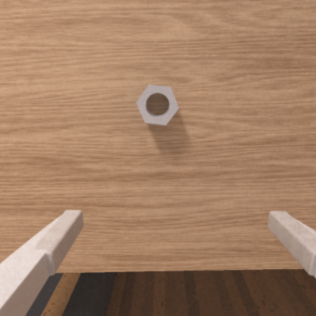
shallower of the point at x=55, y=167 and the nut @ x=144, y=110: the nut @ x=144, y=110
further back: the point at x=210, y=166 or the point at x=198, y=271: the point at x=198, y=271
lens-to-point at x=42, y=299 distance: 151.0 cm
